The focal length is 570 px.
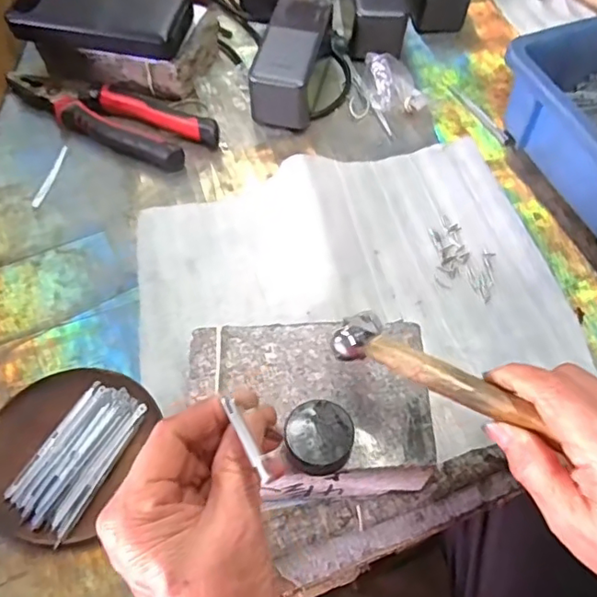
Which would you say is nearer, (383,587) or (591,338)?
(591,338)

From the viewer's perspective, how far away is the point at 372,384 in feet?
1.125

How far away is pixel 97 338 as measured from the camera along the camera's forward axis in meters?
0.428

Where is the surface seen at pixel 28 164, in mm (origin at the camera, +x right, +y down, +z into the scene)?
(-242, -119, 527)

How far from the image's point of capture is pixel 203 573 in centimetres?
21.5

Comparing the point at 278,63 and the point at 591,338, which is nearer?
the point at 591,338

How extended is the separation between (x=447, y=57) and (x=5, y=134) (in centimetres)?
45.1

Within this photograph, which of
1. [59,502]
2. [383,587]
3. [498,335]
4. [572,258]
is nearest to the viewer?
[59,502]

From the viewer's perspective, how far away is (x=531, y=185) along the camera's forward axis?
20.56 inches

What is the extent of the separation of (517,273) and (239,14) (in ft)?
1.333

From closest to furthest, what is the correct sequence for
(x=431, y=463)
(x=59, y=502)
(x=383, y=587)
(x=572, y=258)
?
(x=431, y=463) < (x=59, y=502) < (x=572, y=258) < (x=383, y=587)

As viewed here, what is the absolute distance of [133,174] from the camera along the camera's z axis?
20.49 inches

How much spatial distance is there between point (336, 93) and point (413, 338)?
0.319 meters

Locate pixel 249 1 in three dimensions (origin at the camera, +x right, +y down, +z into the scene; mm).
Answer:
(-51, -312, 627)

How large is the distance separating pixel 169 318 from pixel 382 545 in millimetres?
222

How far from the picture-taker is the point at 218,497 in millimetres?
235

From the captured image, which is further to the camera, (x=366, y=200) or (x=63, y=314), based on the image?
(x=366, y=200)

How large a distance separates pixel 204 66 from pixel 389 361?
1.395ft

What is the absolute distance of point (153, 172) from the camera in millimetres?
524

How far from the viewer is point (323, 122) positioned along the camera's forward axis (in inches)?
21.91

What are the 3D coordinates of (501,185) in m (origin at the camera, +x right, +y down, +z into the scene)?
(0.183, -0.101, 0.513)

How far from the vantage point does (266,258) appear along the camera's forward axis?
0.466 m

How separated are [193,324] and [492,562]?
11.76 inches
